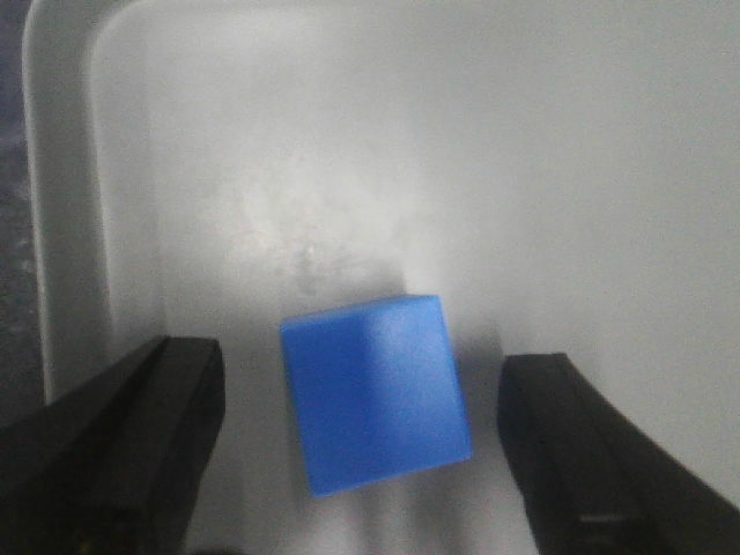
Prompt: I'm about to grab the blue block near (371, 364). How wide is it (meters)? A rough figure will do. Just the number.
Response: 0.04

Prompt: How far into the scene is the blue block near (371, 364), counting from the camera (meters)? A rough figure will do. Just the number.
Response: 0.12

